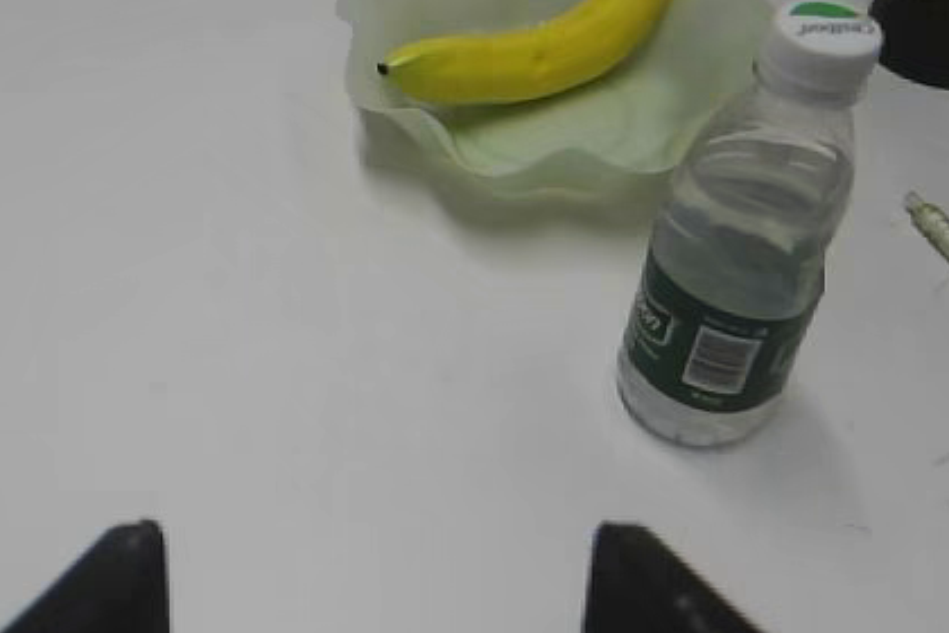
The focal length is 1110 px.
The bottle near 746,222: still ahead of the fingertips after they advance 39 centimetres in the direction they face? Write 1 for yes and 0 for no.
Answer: 0
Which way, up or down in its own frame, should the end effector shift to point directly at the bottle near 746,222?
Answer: Down.
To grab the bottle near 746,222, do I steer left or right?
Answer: Right.
